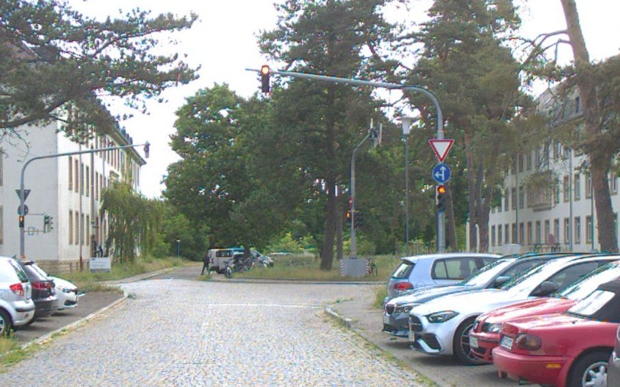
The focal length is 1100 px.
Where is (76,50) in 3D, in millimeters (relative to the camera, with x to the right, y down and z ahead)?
(-8582, -5041, 40531)

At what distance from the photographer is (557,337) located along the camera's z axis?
11051 millimetres

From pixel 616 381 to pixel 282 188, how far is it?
172ft

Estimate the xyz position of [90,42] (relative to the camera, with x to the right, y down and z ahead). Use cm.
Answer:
(-824, -539, 4134)

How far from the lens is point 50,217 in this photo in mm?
59040

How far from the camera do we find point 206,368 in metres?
14.5

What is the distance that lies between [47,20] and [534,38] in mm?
17295

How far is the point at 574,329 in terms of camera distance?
434 inches

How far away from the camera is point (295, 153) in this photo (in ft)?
209

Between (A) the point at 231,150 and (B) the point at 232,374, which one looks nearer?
(B) the point at 232,374

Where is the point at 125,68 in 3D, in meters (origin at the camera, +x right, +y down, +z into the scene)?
(-6.52, -4.22, 39.08)

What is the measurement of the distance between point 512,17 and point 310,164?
74.9 feet

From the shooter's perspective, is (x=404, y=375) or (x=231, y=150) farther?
(x=231, y=150)

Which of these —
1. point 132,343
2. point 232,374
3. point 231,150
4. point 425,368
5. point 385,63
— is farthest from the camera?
point 231,150

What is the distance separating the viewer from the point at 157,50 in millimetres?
43039

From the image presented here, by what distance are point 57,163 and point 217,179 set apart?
461 inches

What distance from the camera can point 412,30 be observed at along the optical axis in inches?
2432

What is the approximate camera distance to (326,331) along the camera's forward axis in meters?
22.0

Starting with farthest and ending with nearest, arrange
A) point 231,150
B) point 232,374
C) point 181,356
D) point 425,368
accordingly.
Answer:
point 231,150 → point 181,356 → point 425,368 → point 232,374

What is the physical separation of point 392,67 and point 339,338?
1621 inches

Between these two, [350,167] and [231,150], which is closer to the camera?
[350,167]

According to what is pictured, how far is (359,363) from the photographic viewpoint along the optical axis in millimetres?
15635

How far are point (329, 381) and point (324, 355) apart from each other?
11.0ft
